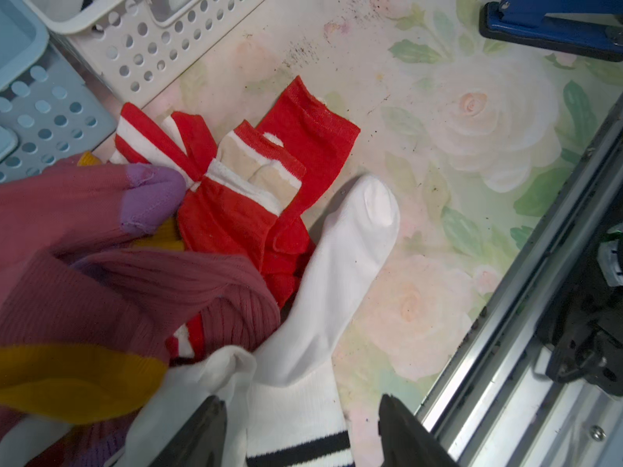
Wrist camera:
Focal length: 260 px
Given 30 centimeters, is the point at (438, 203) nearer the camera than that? yes
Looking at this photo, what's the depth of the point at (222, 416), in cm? 7.8 centimeters
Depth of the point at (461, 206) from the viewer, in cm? 24.2 centimeters
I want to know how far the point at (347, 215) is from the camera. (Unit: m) 0.201 meters
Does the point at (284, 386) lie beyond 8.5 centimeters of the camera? yes
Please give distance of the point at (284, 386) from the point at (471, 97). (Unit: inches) 11.8 inches
